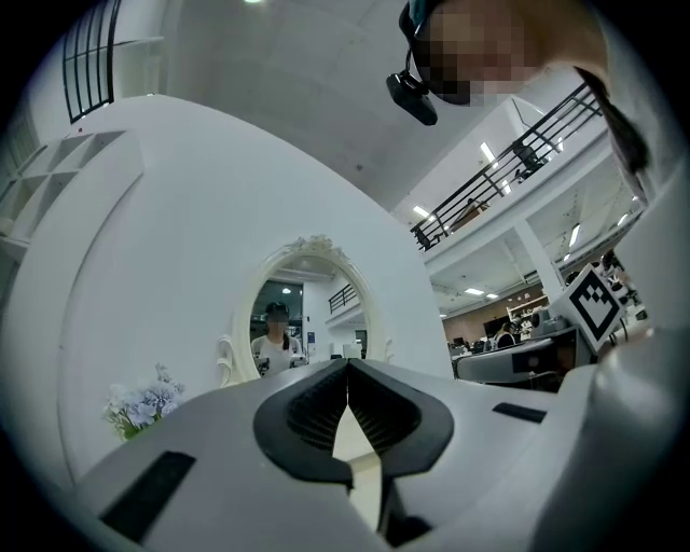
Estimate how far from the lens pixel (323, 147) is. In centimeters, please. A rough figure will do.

Approximately 334 centimeters.

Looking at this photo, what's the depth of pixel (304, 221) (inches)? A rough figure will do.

Approximately 30 inches.

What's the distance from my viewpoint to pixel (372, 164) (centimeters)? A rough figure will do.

Approximately 373 centimeters.

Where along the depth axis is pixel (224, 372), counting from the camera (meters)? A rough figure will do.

Approximately 0.34 meters.

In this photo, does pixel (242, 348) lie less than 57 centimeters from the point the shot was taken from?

Yes.

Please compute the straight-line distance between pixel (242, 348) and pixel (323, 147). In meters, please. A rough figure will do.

Approximately 4.48 meters.

